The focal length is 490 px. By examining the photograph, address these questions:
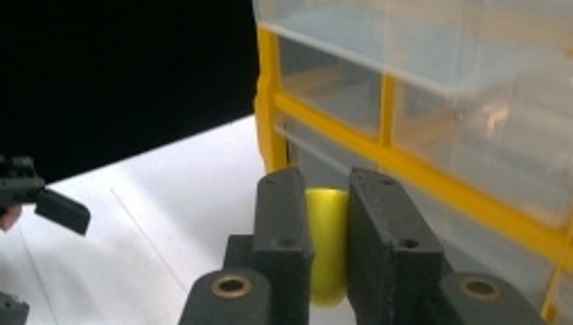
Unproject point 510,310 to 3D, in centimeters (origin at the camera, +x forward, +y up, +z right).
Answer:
(6.5, -2.0, 3.0)

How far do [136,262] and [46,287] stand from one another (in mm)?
74

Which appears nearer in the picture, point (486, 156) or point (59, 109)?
point (486, 156)

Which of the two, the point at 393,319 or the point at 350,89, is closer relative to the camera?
the point at 393,319

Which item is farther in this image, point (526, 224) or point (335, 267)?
point (526, 224)

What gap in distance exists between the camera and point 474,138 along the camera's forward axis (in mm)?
251

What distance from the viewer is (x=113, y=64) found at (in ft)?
4.11

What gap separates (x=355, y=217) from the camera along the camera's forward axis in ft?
0.30

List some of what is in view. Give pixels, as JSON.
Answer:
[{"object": "small yellow plug", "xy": [323, 244]}]

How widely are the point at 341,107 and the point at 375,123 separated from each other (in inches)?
1.30

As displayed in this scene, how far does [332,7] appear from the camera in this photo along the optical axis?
17.4 centimetres

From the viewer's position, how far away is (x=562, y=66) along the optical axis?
200mm

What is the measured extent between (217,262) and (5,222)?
0.16m

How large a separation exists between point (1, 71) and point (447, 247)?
1.15 metres

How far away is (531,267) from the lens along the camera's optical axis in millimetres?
238

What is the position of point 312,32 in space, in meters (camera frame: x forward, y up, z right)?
(0.186, 0.048, 0.010)

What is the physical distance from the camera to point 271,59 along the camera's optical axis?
38.2 cm

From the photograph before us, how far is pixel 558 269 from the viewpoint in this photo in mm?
225
